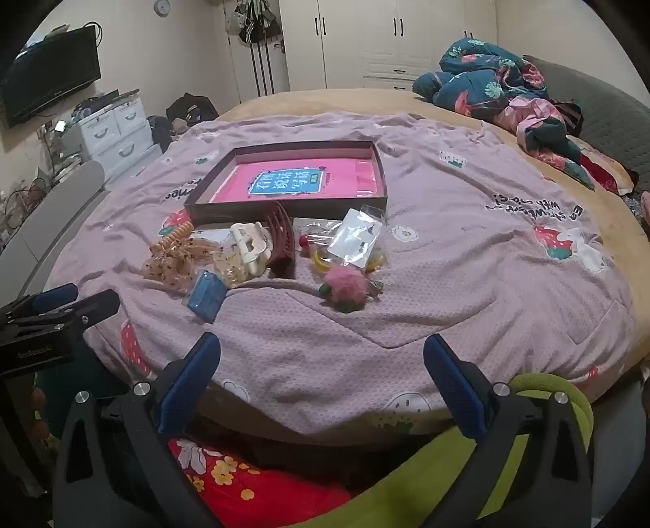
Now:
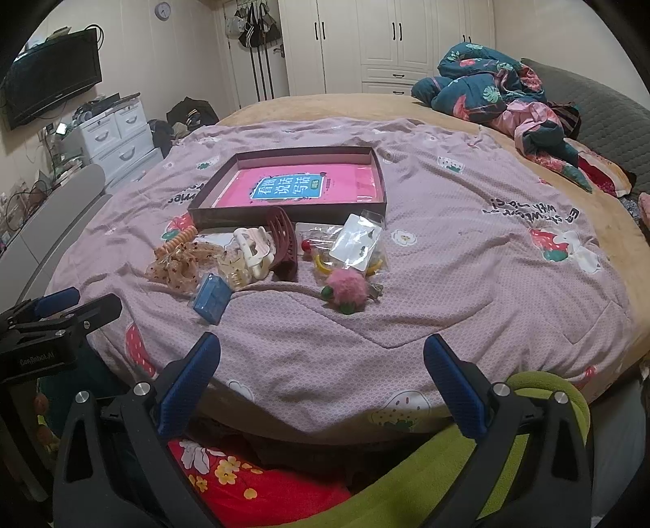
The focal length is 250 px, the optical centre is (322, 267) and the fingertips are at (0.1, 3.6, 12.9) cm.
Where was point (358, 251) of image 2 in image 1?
[358, 247]
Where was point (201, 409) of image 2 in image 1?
[199, 409]
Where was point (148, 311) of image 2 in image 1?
[143, 309]
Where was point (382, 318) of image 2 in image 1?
[382, 316]
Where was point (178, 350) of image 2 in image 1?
[173, 349]
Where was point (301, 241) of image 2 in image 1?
[299, 236]
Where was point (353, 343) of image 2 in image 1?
[352, 343]
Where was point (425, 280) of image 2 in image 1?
[427, 277]
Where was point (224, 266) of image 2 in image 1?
[220, 262]
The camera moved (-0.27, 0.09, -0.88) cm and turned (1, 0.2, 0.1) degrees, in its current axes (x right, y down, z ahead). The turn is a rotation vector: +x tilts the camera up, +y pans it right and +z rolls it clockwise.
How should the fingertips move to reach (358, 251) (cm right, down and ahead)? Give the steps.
In image 1: (358, 247)
Lens distortion: small
Corrected for the turn = (358, 247) rotated by (-1, -0.2, -0.1) degrees = (357, 251)
Shift in x = 357 - 358 = -1 px, too small to triangulate
Estimated depth: about 25.6 cm
Right of the camera = (x - centre x) * depth / focal length = (358 - 322) * 25.6 / 250 = 3.7 cm
Down from the camera = (y - centre y) * depth / focal length = (251 - 267) * 25.6 / 250 = -1.6 cm
Offset = (right, down, depth) - fingertips = (3.7, -1.6, 25.6) - (0.1, 3.6, 12.9) = (3.6, -5.2, 12.7) cm
Between the fingers? no
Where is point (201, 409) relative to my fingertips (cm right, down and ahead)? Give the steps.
In image 1: (199, 409)
Lens distortion: too large to triangulate
Estimated depth: about 23.3 cm
Right of the camera: about -14.2 cm
Down from the camera: about 16.7 cm
Offset = (right, down, depth) - fingertips = (-14.2, 16.7, 23.3) - (0.1, 3.6, 12.9) = (-14.3, 13.1, 10.4) cm
Between the fingers? no
